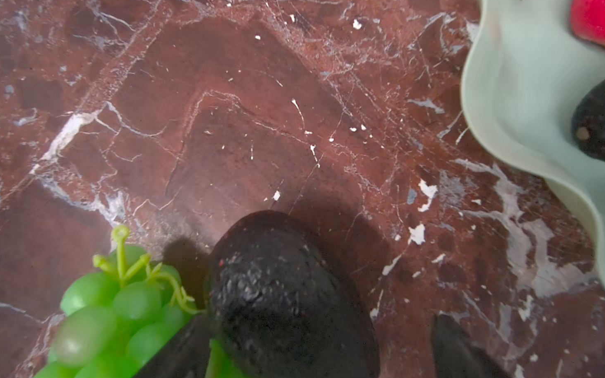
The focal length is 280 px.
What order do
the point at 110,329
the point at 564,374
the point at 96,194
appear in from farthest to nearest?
the point at 96,194 > the point at 564,374 > the point at 110,329

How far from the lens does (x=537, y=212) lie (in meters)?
0.15

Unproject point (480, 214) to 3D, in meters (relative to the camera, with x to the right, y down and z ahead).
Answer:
(0.101, 0.013, 0.153)

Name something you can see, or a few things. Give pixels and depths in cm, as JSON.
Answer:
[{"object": "green grapes", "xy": [102, 329], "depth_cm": 11.0}, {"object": "loose avocado", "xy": [291, 304], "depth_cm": 10.7}]

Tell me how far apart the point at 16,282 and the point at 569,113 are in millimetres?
337

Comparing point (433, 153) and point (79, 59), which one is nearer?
point (433, 153)

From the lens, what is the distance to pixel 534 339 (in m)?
0.15

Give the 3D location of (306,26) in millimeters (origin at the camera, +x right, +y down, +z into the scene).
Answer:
(3, -99, 174)

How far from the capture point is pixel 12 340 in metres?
0.18

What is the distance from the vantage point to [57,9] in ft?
0.64

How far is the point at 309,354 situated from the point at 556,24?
21.4cm

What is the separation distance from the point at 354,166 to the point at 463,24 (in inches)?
4.34

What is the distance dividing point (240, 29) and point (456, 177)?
0.16m

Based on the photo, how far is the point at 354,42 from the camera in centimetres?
17.0

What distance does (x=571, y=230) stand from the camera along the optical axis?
0.15 meters

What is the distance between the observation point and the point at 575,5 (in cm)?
13.6

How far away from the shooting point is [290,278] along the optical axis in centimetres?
10.8

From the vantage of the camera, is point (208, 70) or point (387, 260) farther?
point (208, 70)
